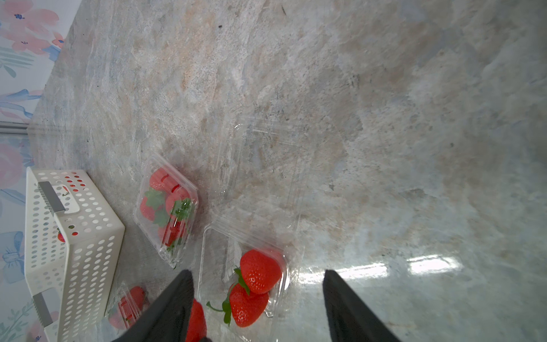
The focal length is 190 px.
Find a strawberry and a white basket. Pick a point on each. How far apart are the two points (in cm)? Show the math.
Strawberry: at (261, 270), depth ≈ 18.3 cm
White basket: at (69, 270), depth ≈ 30.4 cm
Offset across the image ≈ 31.0 cm
Depth offset = 30.4 - 18.3 = 12.1 cm
Straight-line distance = √(offset across the image² + depth offset²) = √(31.0² + 12.1²) = 33.3 cm
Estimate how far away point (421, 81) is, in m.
0.137
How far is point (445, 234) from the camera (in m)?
0.137
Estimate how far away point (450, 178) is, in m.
0.134
